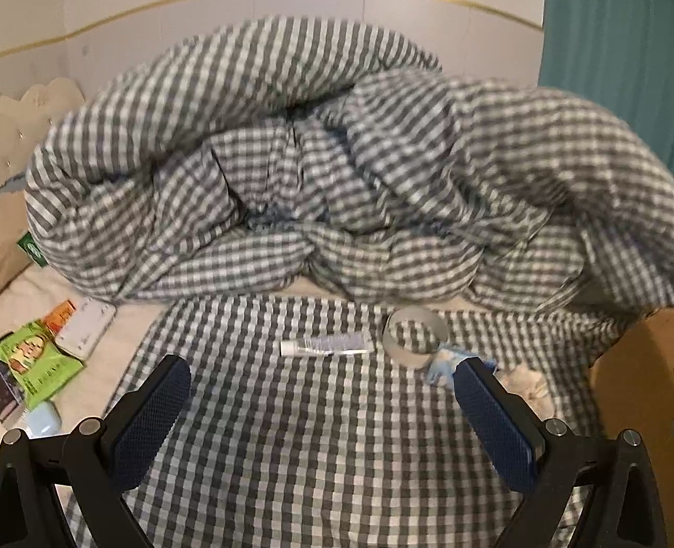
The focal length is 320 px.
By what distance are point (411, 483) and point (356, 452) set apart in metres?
0.072

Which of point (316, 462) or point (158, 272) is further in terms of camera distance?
point (158, 272)

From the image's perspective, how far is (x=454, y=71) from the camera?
3.448 feet

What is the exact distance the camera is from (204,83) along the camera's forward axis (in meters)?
0.297

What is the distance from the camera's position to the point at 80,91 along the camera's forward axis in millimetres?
1024

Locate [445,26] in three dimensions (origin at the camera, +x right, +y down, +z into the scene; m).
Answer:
(0.438, -0.960, 0.935)

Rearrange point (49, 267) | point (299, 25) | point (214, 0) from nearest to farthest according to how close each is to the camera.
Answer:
point (299, 25)
point (49, 267)
point (214, 0)

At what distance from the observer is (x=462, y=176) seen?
376 millimetres

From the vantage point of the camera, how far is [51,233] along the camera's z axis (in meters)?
0.265

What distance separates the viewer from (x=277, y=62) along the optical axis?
1.108 feet

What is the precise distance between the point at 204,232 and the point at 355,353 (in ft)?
0.946

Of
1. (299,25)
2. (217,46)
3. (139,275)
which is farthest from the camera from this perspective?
(139,275)

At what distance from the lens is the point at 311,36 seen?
14.05 inches

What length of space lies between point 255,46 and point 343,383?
43.9 cm

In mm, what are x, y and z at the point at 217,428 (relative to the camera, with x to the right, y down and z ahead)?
(-136, 179, 324)

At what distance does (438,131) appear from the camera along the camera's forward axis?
351 millimetres

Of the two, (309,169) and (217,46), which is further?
(309,169)

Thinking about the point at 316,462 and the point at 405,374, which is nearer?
the point at 316,462

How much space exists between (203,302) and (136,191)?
0.192m

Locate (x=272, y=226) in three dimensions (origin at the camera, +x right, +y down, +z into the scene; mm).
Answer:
(-102, -76, 504)

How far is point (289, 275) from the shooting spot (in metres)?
0.470

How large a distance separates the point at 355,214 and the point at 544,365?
0.372m

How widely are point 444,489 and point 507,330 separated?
0.900 ft
